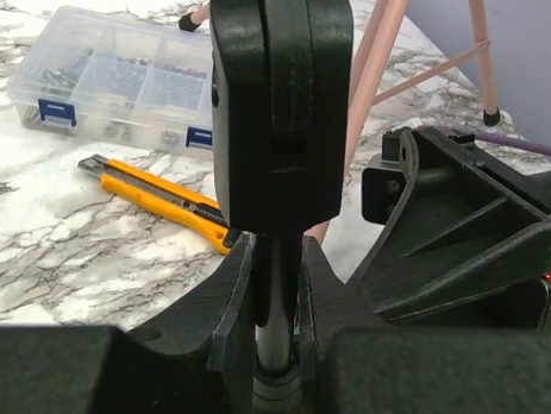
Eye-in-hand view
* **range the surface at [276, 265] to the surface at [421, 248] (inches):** 3.4
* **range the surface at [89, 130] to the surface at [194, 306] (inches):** 14.1
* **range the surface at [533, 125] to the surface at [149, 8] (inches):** 20.0
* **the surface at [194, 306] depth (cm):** 9.1
